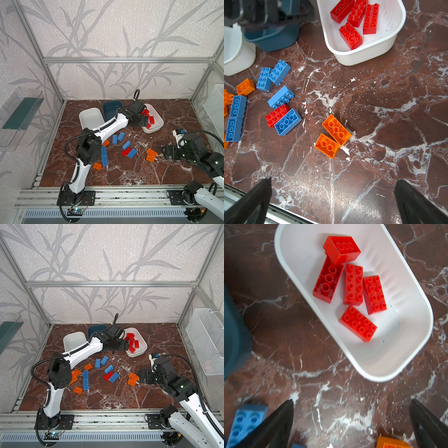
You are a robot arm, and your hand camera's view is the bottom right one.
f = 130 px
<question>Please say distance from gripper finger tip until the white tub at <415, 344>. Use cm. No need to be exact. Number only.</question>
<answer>16</answer>
